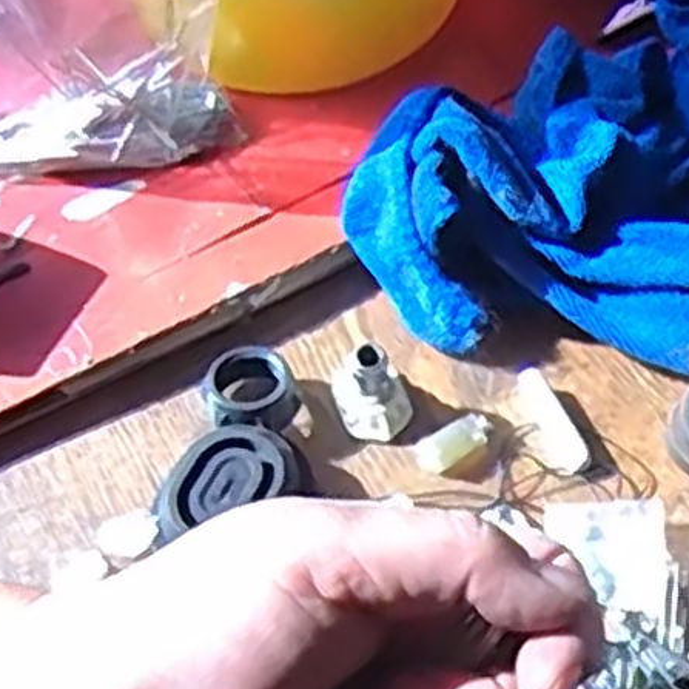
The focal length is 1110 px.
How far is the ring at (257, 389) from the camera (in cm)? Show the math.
Edge pixels: (200, 390), (299, 390)
Real span ≈ 3.0 cm
Span in pixels = 299 − 200 = 99 px
Depth = focal length × real span ÷ span in pixels = 1110 × 3.0 ÷ 99 = 33.6 cm
